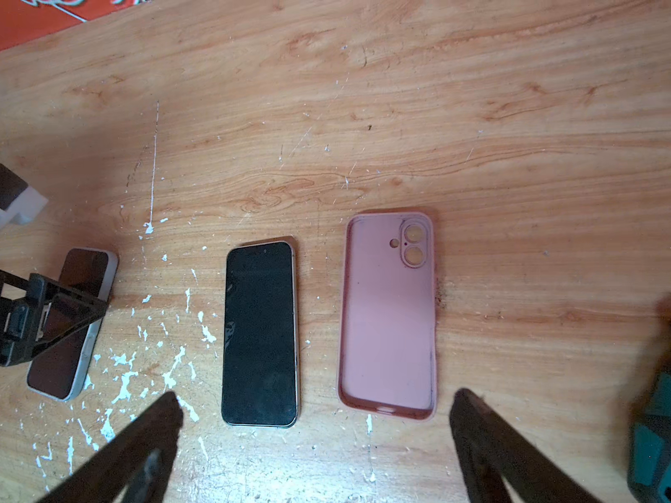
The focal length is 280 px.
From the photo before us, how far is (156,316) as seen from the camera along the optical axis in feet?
0.934

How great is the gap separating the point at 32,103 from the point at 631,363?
0.788 meters

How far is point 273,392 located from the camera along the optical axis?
23.6 cm

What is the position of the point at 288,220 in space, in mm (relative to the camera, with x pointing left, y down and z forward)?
(48, -29, 278)

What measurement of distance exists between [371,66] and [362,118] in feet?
0.194

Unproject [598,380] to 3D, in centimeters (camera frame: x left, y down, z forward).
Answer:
(-17.4, 8.0, 20.2)

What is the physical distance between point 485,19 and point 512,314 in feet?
0.872

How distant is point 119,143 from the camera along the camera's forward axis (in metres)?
0.358

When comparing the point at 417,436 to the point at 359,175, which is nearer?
the point at 417,436

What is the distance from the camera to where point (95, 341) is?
29.4 cm

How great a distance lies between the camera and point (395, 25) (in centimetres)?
30.4

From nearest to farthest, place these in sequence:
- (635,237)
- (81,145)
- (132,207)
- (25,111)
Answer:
(635,237)
(132,207)
(81,145)
(25,111)

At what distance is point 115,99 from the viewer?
1.249 ft

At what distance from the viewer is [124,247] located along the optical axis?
1.034 ft

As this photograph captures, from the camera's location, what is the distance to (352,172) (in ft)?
0.904

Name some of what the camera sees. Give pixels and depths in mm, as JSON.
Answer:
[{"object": "bare phone", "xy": [260, 333], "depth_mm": 249}, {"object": "empty pink case", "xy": [387, 313], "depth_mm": 237}]

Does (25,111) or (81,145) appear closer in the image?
(81,145)

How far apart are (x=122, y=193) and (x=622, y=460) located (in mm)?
505
